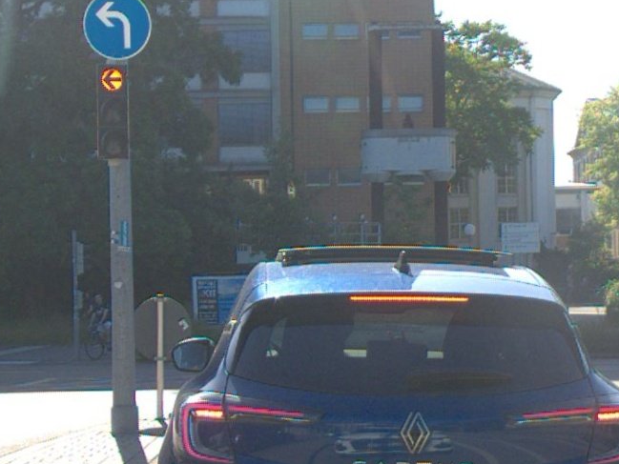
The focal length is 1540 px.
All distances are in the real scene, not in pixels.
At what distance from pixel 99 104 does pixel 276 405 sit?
168 feet

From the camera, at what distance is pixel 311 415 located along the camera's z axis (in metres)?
4.85

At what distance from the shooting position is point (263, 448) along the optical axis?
491 centimetres

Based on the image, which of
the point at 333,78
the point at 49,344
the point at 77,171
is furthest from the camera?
the point at 333,78

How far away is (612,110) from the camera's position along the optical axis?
257 ft

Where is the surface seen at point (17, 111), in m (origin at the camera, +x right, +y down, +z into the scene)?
(-9.57, -3.77, 51.39)

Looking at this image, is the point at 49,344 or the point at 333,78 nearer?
the point at 49,344

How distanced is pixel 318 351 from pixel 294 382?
124mm

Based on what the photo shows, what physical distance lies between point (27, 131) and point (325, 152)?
91.4ft

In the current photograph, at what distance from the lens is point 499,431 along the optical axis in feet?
15.6

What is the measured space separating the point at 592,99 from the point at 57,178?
34.7m

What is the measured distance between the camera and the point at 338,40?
79876 millimetres

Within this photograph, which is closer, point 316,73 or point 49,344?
point 49,344

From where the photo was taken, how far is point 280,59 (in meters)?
79.8

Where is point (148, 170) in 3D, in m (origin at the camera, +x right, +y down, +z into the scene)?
(-5.52, -2.01, 53.29)

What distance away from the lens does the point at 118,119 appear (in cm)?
5442

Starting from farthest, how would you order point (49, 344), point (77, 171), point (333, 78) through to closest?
1. point (333, 78)
2. point (77, 171)
3. point (49, 344)

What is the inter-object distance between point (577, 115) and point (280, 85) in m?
15.5

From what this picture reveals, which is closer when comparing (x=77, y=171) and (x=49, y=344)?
(x=49, y=344)

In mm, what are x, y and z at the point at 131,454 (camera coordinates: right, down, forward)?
(-1375, 1650, 11991)

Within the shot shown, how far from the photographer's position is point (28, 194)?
168 feet

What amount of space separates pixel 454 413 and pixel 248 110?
2973 inches

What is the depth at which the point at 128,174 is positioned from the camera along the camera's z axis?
174 ft
